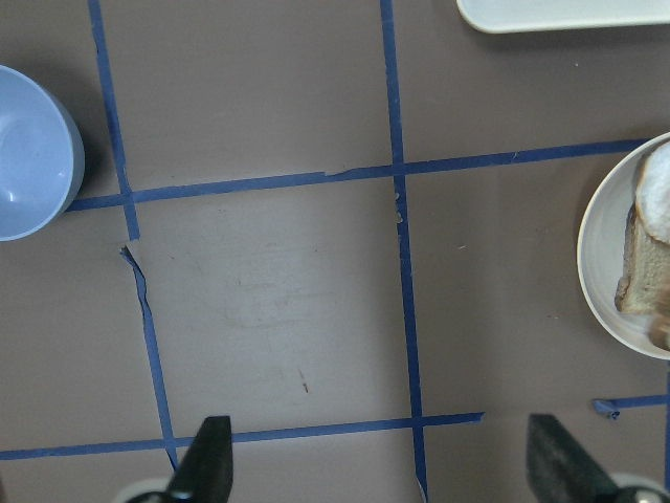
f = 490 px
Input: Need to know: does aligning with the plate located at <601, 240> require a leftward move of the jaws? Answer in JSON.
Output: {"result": false}
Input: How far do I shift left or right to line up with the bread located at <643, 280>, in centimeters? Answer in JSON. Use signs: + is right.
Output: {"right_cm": 25.0}
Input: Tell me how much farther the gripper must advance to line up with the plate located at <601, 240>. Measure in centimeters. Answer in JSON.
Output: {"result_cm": 27.4}
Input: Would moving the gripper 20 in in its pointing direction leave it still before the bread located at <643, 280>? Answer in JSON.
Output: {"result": false}
